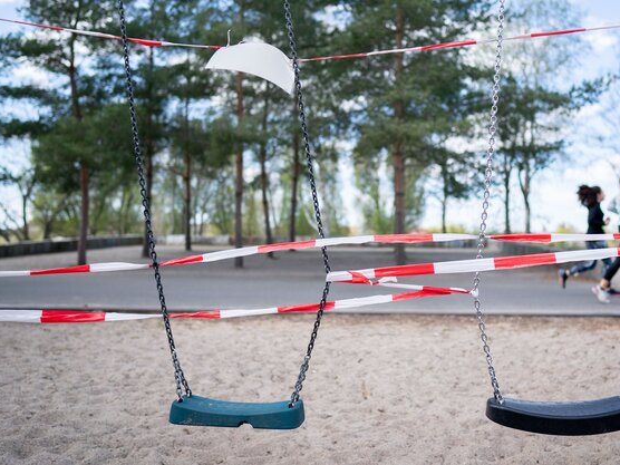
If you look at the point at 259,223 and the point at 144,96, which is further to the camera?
the point at 259,223

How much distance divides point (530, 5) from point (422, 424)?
18.2m

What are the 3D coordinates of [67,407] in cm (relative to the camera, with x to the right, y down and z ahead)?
(-181, 132, 495)

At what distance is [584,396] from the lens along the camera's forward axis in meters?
4.88

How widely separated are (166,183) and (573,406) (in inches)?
1399

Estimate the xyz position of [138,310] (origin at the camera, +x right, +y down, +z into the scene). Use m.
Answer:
(-2.37, 1.09, 9.05)

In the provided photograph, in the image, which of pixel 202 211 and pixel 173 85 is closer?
pixel 173 85

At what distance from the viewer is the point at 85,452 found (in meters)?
4.08

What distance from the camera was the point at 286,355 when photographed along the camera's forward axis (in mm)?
6544

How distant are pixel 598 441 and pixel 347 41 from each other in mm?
12193

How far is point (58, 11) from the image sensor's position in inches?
657

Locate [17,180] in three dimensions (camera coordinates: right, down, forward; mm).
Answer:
(-8101, -1461, 18436)

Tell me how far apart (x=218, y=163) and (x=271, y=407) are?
13461 mm

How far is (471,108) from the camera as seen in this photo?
1625 cm

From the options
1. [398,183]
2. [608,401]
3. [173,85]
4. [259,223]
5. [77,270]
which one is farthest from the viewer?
[259,223]

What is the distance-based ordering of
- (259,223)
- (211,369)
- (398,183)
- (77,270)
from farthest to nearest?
(259,223)
(398,183)
(211,369)
(77,270)

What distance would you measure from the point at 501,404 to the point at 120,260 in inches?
790

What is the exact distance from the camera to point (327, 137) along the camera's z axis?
18038 mm

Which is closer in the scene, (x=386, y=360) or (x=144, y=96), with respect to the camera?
(x=386, y=360)

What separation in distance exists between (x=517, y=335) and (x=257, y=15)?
13204 mm

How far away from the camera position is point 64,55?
56.1 ft

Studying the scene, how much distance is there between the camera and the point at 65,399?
514 cm

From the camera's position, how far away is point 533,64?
64.4 feet
